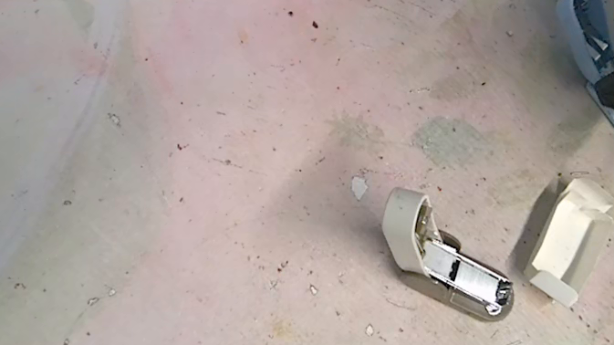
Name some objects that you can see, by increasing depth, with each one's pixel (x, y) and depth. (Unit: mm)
- cream plastic part: [401, 219], 293 mm
- cream plastic part: [570, 242], 366 mm

